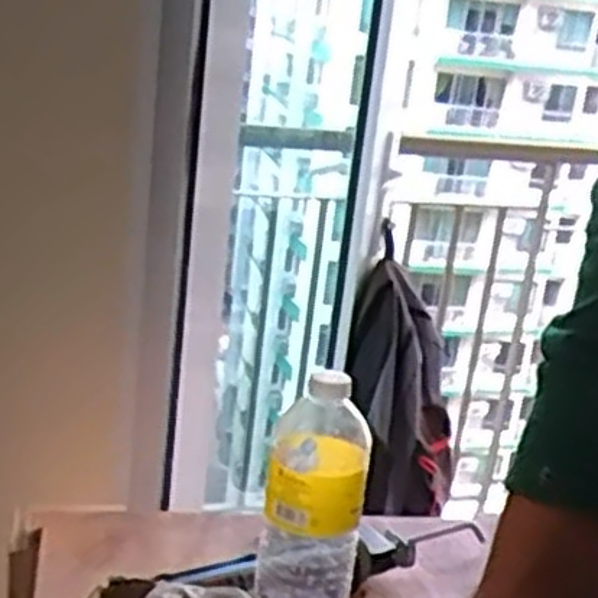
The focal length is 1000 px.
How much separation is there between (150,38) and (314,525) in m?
0.60

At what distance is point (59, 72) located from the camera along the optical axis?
933mm

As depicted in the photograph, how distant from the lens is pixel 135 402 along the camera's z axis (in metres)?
1.32

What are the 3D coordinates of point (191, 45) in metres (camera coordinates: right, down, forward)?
(-0.125, -0.293, 1.165)

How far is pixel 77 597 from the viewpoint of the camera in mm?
876

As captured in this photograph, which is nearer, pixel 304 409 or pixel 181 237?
pixel 304 409

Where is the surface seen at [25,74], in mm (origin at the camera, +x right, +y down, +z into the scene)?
(-240, -197, 872)

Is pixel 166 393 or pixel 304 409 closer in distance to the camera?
pixel 304 409

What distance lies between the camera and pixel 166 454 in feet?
4.48

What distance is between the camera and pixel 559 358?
34.7cm

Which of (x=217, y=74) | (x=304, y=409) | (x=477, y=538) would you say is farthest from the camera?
(x=217, y=74)

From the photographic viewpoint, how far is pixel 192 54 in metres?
1.17

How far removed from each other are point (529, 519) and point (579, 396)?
45 millimetres

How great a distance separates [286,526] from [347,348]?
3.164ft

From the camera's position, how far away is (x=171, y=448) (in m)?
1.36

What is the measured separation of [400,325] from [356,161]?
0.29m

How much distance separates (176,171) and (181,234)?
8.8 centimetres

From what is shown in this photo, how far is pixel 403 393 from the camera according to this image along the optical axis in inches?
67.20

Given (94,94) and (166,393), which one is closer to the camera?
(94,94)

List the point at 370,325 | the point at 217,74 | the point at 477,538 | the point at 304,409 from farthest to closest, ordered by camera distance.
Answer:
the point at 370,325, the point at 217,74, the point at 477,538, the point at 304,409

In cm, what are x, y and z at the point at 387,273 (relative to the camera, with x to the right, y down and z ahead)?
(15.1, -4.3, 171.4)

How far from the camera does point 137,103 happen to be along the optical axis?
1.11m

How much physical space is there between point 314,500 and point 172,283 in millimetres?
601
